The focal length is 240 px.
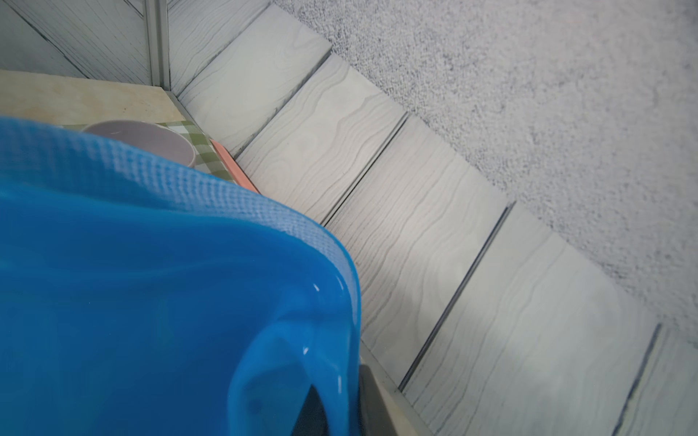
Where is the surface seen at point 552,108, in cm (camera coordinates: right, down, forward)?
(17.4, -9.4, 20.4)

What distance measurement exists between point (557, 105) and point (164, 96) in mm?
613

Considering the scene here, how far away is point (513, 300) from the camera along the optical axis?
240 millimetres

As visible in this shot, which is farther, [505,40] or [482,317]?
[482,317]

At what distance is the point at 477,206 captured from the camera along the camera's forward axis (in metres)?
0.253

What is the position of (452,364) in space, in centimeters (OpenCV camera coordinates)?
(11.9, 14.1, 27.2)

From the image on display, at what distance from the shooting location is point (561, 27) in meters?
0.188

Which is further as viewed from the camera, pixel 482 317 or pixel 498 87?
pixel 482 317

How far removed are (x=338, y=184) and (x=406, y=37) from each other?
0.167 m

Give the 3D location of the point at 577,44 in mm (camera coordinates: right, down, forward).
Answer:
(177, -130, 185)

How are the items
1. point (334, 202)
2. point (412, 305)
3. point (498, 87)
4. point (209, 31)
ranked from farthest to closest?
1. point (209, 31)
2. point (334, 202)
3. point (412, 305)
4. point (498, 87)

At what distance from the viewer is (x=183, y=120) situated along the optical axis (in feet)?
1.402

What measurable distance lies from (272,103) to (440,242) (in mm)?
301

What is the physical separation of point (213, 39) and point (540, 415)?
64.0 cm

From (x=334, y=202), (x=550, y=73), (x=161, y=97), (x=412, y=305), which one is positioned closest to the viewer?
(x=550, y=73)

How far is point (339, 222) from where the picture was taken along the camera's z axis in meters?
0.328

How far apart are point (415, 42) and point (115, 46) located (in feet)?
1.819

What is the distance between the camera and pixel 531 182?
0.756 ft

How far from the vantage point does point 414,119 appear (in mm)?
274

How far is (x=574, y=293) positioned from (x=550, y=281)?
0.021m

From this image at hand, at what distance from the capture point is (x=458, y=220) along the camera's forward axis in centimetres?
25.9

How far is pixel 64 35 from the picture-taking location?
1.360ft
